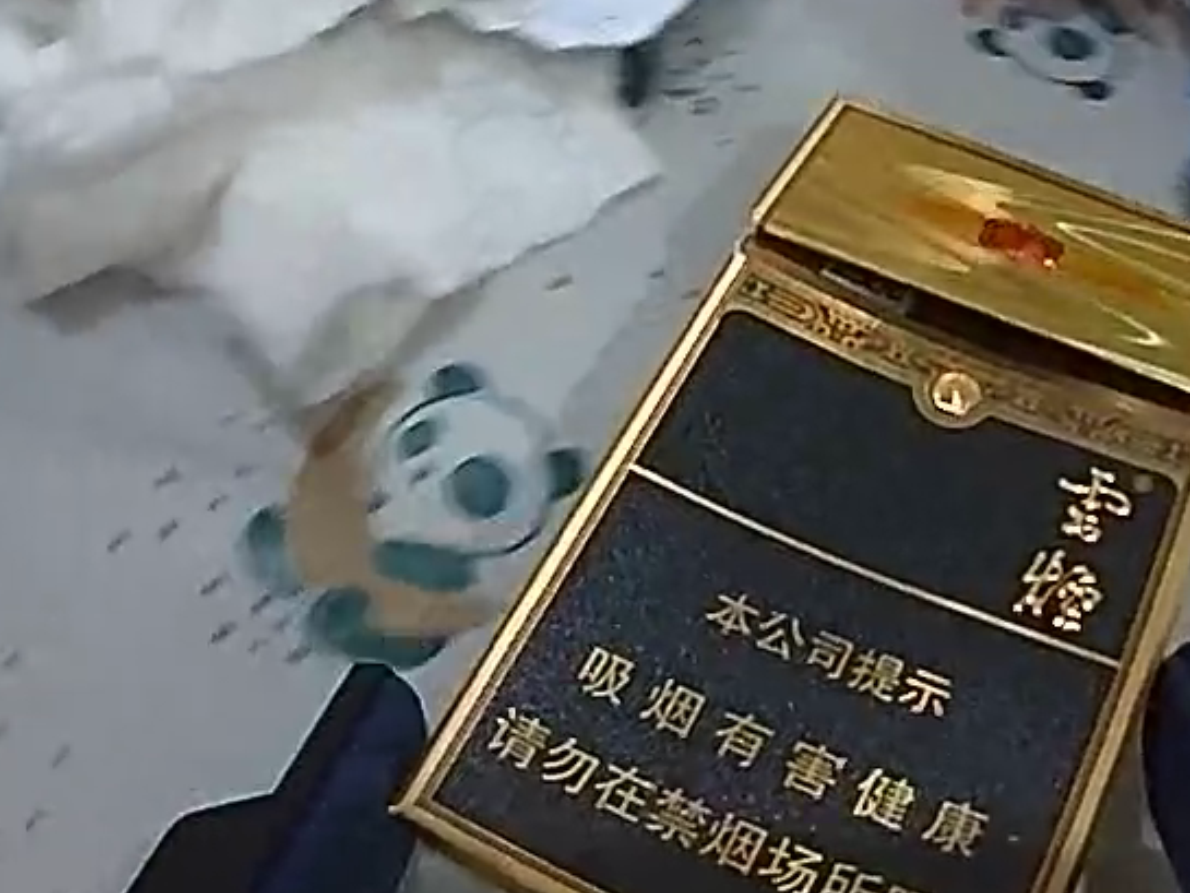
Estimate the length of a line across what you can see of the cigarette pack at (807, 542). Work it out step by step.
Physical size ≈ 5.3 cm
Endpoints: (608, 457), (1149, 690)
Apparent size = √((1149 − 608)² + (690 − 457)²) = 589 px
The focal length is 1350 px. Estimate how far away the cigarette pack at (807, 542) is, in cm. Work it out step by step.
Distance = focal length × physical size ÷ apparent size = 1350 × 5.3 ÷ 589 = 12.1 cm
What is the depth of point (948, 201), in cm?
13.6
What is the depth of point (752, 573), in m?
0.11
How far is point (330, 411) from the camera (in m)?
0.14
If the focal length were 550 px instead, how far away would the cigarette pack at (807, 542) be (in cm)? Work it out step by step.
Distance = focal length × physical size ÷ apparent size = 550 × 5.3 ÷ 589 = 4.9 cm
